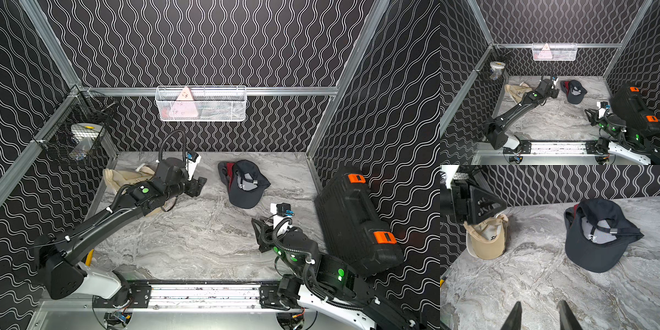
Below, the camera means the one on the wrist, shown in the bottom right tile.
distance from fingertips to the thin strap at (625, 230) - 38.8 cm.
